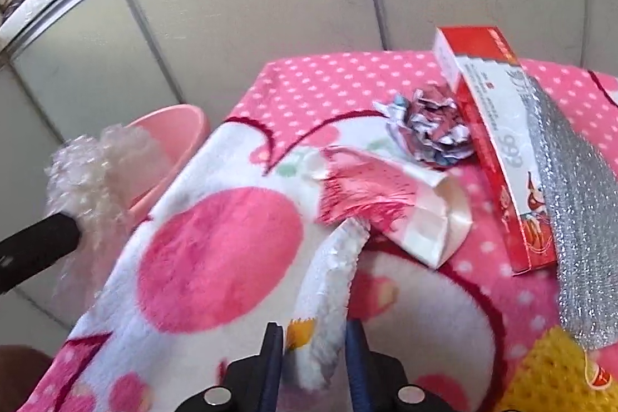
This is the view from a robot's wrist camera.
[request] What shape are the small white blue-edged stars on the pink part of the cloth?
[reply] They are plain white dots, not stars.
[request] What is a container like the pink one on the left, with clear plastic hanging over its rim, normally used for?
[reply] Holding trash or other items
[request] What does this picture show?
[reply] A black gripper reaches toward a twisted white item on a patterned pink and white cloth, with crumpled wrappers, a box and other packaging scattered nearby.
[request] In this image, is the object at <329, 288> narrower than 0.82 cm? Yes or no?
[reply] No
